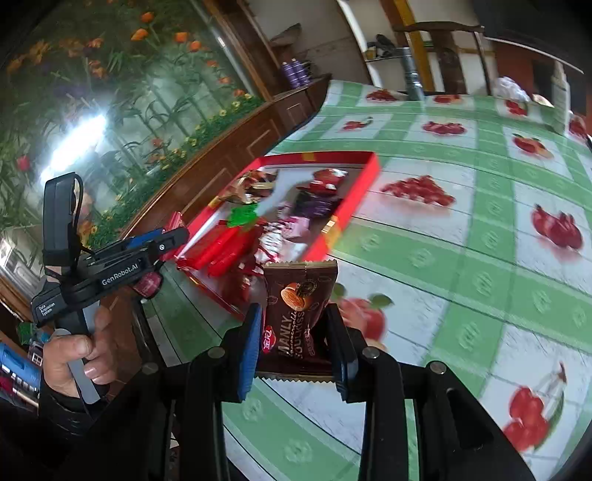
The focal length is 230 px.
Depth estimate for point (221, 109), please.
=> 1102 millimetres
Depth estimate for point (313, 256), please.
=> 221 millimetres
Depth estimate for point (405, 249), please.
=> 205 millimetres
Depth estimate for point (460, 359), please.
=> 122 millimetres
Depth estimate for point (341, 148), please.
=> 388 millimetres
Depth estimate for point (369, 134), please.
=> 389 millimetres
